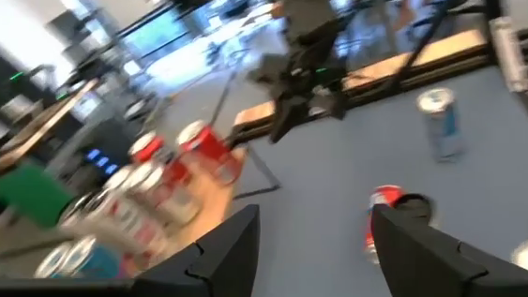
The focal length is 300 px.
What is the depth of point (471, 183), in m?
0.51
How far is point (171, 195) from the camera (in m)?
0.51
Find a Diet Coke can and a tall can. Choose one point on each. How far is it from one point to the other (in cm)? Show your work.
Diet Coke can: pixel (387, 193), depth ~ 50.0 cm
Tall can: pixel (166, 196), depth ~ 50.0 cm
Offset across the image ~ 36.5 cm
Depth offset = 50.0 - 50.0 = 0.0 cm
Total distance = sqrt(offset across the image**2 + depth offset**2) = sqrt(36.5**2 + 0.0**2) = 36.5 cm
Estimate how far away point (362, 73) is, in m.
0.88
